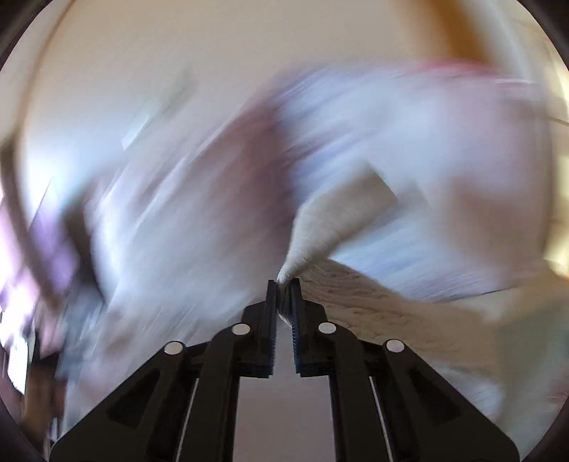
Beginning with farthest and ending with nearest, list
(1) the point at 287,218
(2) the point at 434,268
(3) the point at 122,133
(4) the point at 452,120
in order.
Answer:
(3) the point at 122,133
(1) the point at 287,218
(2) the point at 434,268
(4) the point at 452,120

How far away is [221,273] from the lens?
32.7cm

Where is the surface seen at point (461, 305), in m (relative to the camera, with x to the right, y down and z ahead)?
(0.250, 0.102, 0.218)

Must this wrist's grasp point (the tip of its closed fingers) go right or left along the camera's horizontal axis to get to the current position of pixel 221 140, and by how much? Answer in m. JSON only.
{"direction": "left", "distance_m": 0.086}

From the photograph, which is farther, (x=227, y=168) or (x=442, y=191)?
(x=227, y=168)

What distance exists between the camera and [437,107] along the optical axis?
0.608 ft

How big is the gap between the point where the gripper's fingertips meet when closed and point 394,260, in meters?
0.192

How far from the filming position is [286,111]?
0.282 m

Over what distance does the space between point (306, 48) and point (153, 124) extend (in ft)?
1.068

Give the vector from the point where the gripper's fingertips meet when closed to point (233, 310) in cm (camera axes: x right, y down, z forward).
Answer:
(-8.3, 9.1, 21.0)

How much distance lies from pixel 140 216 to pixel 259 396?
335 millimetres

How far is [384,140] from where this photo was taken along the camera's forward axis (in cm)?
23.1

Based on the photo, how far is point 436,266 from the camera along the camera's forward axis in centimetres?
23.0

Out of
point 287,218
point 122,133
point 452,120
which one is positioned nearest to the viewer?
point 452,120

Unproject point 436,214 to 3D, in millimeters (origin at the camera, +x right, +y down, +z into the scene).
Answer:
(182, -22, 214)

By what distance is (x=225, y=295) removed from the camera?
1.107ft

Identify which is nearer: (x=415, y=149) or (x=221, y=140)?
(x=415, y=149)

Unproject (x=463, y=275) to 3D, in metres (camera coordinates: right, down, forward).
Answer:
(0.243, 0.057, 0.217)

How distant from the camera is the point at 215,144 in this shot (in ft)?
0.890

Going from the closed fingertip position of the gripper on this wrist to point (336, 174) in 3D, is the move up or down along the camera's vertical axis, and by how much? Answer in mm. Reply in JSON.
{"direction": "up", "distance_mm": 113}

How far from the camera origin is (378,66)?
0.694 ft

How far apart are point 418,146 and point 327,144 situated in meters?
0.121

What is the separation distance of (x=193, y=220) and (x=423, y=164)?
31.6 centimetres

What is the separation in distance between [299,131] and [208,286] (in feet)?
0.914

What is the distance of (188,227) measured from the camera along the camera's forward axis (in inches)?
12.02

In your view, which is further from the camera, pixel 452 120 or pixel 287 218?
pixel 287 218

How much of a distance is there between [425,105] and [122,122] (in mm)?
633
